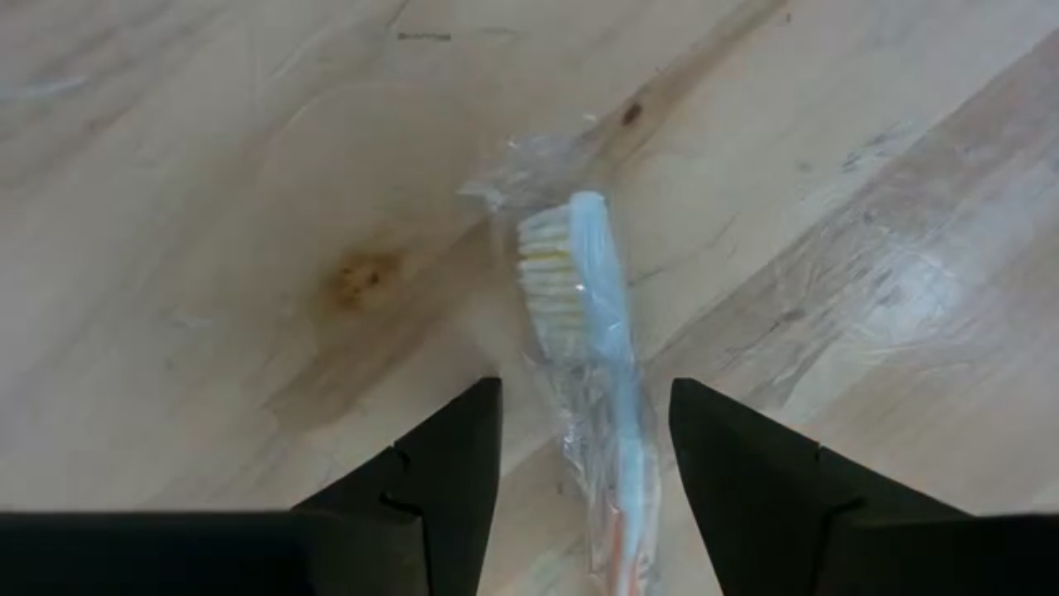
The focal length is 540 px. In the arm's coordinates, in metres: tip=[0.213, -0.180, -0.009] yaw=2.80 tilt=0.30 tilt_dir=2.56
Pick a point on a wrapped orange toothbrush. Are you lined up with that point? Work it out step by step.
Wrapped orange toothbrush: pixel (583, 350)
Spot straight below the gripper: (583, 396)
Offset right in the picture ~ -0.002 m
Offset up in the picture ~ 0.013 m
Picture right, in the arm's axes = (cos(yaw), sin(yaw)) = (cos(2.80), sin(2.80)) = (-0.942, 0.335)
Picture up, in the arm's axes = (-sin(yaw), cos(yaw)) = (-0.335, -0.942)
Move = offset right * picture right + offset up * picture up = -0.002 * (-0.942, 0.335) + 0.013 * (-0.335, -0.942) = (-0.002, -0.013) m
New position = tip + move = (0.213, -0.180) + (-0.002, -0.013) = (0.211, -0.193) m
Distance to move = sqrt((-0.002)**2 + (-0.013)**2) = 0.013 m
Lined up (within 0.02 m)? 0.013 < 0.02, so yes
